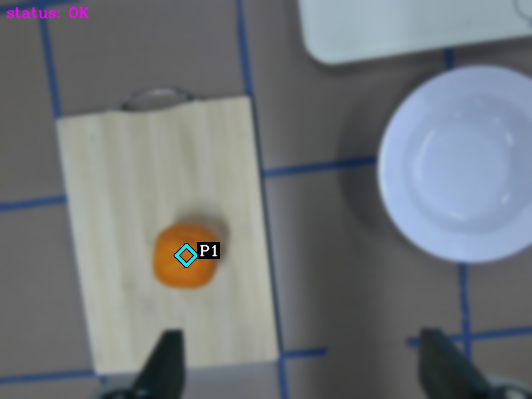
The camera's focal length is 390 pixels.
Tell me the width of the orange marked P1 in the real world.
Roughly 70 mm.

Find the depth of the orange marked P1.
Roughly 414 mm.

